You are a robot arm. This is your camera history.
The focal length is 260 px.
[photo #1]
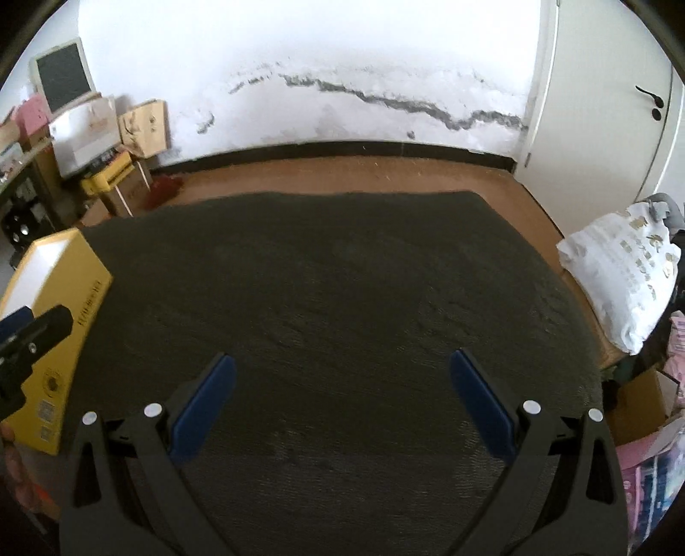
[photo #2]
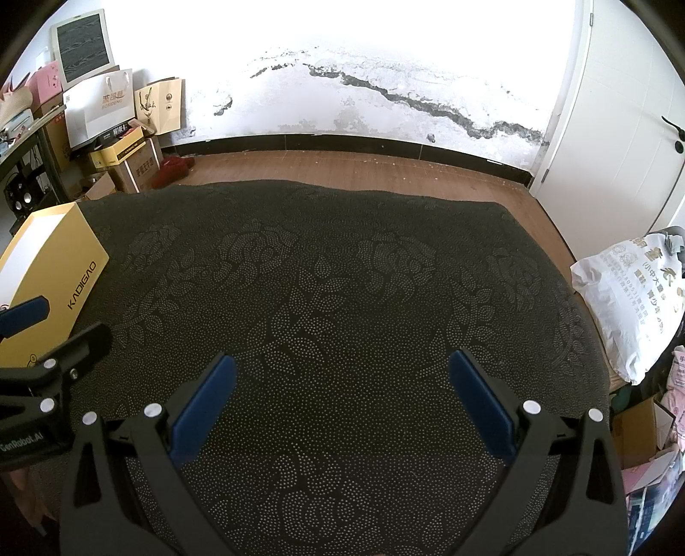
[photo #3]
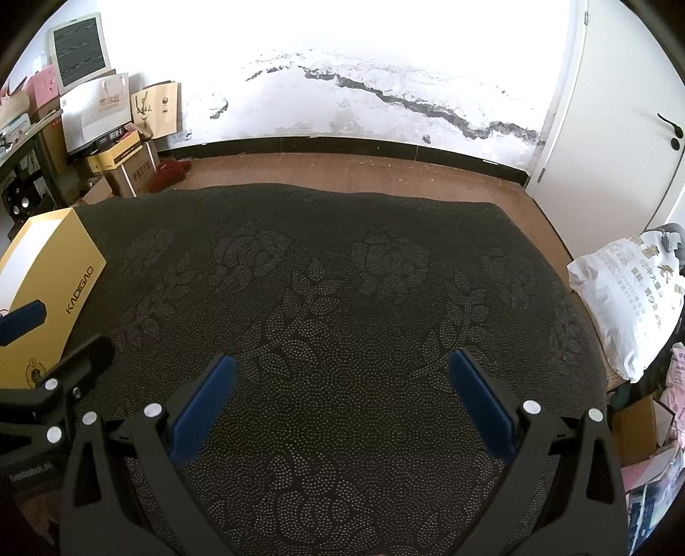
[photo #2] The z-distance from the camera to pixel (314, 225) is 31.5 centimetres.
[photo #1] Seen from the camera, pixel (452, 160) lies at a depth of 142.5 centimetres.
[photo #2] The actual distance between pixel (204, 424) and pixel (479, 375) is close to 10.2 centimetres.
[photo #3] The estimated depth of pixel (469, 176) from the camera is 135.8 centimetres.
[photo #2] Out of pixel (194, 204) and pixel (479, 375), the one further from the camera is pixel (194, 204).
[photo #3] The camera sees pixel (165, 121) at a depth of 104.5 centimetres.
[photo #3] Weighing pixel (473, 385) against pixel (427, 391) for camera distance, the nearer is pixel (473, 385).
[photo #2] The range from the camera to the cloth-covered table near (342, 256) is 28.5 centimetres.
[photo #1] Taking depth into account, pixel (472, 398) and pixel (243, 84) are 158.8 centimetres apart.
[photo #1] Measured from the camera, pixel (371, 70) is 104.0 centimetres away.
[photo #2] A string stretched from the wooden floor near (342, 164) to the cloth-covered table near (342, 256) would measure 117.3 centimetres.
